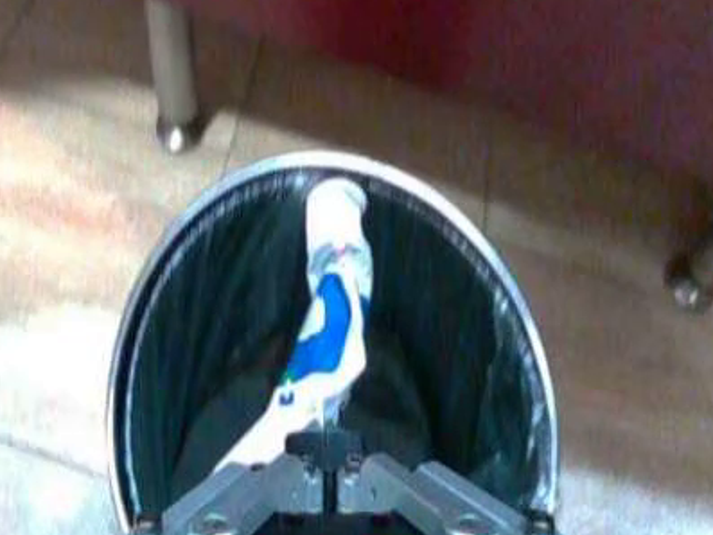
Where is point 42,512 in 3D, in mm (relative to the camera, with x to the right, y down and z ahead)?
(-283, 166, 499)

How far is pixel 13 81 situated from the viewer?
26.26 inches

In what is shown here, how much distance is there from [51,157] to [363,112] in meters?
0.37

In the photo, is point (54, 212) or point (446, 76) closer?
point (446, 76)

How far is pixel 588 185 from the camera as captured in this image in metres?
0.74

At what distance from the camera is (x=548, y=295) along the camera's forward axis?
678mm

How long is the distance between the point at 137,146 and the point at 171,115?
5.4cm

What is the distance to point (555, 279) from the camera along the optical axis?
0.69m

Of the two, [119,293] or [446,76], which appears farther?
[119,293]

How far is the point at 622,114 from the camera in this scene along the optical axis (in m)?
0.49

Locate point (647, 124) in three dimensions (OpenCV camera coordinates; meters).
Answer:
(0.228, -0.085, 0.488)

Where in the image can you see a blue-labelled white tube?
(324, 309)

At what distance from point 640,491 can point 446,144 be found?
1.143ft

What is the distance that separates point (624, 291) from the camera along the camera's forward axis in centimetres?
69.5

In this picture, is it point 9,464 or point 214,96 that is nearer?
point 9,464

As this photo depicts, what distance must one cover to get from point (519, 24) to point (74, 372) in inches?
18.27

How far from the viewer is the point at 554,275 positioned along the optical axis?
0.69 m

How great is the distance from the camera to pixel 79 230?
61.0 cm
